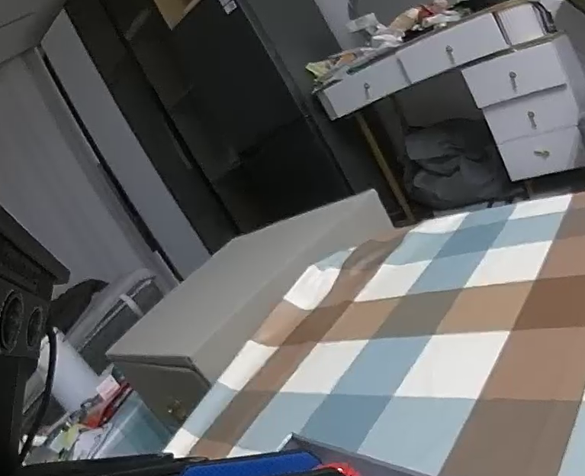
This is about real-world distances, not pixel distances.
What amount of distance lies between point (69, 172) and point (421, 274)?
3.37m

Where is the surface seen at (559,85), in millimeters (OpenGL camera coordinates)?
(818, 561, -1327)

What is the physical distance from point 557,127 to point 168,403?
4.744 ft

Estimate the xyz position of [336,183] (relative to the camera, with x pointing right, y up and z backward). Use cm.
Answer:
(18.6, 24.0, -207.4)

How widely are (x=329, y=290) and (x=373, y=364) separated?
19.2 cm

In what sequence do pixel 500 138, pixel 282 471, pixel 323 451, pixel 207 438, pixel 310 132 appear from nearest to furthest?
pixel 282 471 → pixel 323 451 → pixel 207 438 → pixel 500 138 → pixel 310 132

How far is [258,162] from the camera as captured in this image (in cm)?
232.5

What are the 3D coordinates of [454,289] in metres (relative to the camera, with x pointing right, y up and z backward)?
(0.133, -0.041, -0.370)

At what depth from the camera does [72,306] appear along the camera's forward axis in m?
2.25

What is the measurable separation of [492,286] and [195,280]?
0.58 metres

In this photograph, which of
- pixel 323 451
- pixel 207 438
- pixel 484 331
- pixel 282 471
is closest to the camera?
pixel 282 471

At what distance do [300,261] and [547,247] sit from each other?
0.966 feet

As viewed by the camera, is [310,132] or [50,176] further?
[50,176]

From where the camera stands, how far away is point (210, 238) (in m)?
3.01

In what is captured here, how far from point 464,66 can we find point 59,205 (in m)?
2.80

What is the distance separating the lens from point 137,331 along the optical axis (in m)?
0.77

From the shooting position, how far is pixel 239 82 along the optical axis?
2.12m

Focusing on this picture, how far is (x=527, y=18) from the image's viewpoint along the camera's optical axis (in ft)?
4.37

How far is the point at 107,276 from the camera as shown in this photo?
328.2 centimetres

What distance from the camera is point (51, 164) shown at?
10.311 ft

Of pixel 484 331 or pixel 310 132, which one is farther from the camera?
pixel 310 132

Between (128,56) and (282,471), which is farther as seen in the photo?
(128,56)

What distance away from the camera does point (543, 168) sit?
59.24 inches
